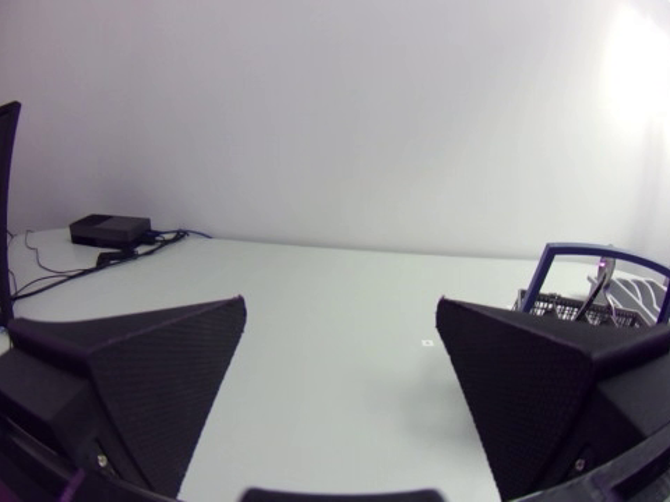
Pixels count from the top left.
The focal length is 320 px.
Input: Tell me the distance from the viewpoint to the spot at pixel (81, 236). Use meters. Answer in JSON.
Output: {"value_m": 0.664}
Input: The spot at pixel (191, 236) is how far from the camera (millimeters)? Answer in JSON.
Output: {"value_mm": 813}
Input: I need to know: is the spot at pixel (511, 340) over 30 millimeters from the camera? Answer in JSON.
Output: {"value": true}
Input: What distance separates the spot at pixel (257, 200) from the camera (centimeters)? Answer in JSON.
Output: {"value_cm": 78.1}
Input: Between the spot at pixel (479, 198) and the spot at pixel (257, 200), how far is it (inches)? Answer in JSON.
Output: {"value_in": 22.7}
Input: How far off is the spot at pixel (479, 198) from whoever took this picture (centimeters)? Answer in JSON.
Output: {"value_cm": 75.9}
